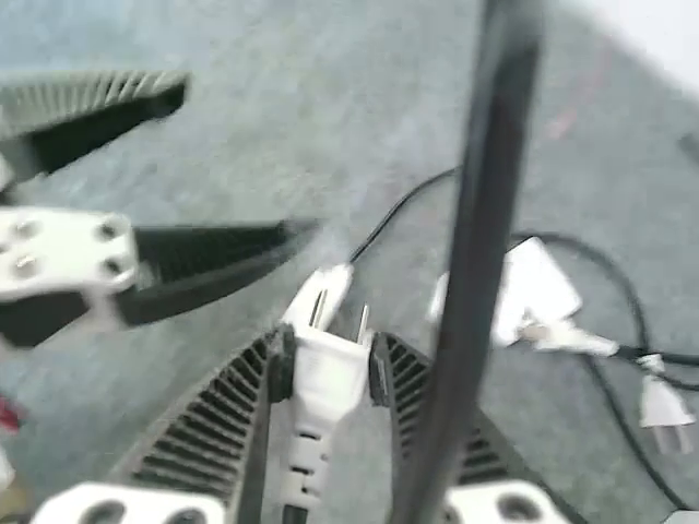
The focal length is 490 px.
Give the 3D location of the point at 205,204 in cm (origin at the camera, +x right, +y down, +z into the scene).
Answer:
(-9.4, -3.5, 29.9)

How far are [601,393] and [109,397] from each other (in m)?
0.27

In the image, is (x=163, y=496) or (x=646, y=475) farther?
(x=646, y=475)

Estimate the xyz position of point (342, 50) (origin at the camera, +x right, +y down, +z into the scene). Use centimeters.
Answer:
(-1.4, -15.4, 35.9)

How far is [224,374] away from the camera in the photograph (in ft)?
0.36

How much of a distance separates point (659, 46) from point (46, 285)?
434 mm

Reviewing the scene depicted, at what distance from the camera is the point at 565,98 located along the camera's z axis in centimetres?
36.7

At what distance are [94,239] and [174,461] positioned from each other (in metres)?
0.07

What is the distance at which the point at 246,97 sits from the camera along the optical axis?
0.33 metres

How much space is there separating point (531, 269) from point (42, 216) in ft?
0.79

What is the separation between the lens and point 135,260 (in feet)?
0.43

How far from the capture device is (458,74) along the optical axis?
1.192ft

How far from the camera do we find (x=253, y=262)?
0.15m

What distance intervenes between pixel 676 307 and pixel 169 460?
0.33m

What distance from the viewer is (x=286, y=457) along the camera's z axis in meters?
0.12

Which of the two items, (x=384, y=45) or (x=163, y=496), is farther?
(x=384, y=45)

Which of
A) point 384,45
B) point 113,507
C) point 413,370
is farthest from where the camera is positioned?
point 384,45

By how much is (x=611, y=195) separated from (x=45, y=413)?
14.26 inches

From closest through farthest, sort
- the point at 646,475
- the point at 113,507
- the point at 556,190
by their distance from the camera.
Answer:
the point at 113,507 → the point at 646,475 → the point at 556,190

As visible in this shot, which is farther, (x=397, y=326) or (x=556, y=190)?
(x=556, y=190)

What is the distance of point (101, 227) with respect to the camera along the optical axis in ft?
0.42

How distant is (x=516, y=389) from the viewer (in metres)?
0.28

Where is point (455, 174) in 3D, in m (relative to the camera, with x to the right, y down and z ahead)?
(0.063, -0.059, 0.329)
